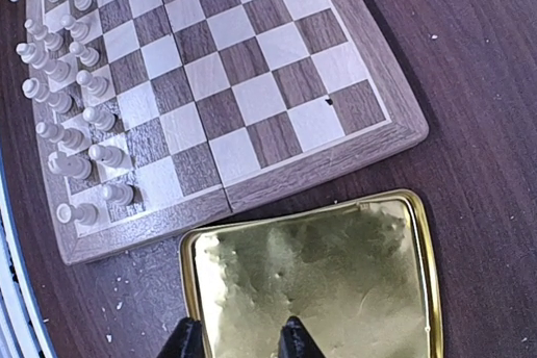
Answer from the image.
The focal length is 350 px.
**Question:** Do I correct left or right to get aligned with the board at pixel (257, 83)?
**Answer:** Right.

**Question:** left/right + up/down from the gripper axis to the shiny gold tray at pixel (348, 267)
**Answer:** 7.8 centimetres to the right, 8.6 centimetres down.

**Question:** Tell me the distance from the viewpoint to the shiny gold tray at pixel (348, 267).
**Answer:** Approx. 23.0 centimetres.

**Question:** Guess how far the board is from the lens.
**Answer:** Approx. 24.1 centimetres.

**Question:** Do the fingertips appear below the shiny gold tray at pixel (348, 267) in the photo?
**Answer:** Yes.

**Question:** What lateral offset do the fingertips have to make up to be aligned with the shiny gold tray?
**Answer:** 7.8 centimetres to the right.

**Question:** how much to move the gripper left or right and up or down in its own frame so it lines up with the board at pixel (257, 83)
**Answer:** 1.4 centimetres to the right, 2.7 centimetres up.

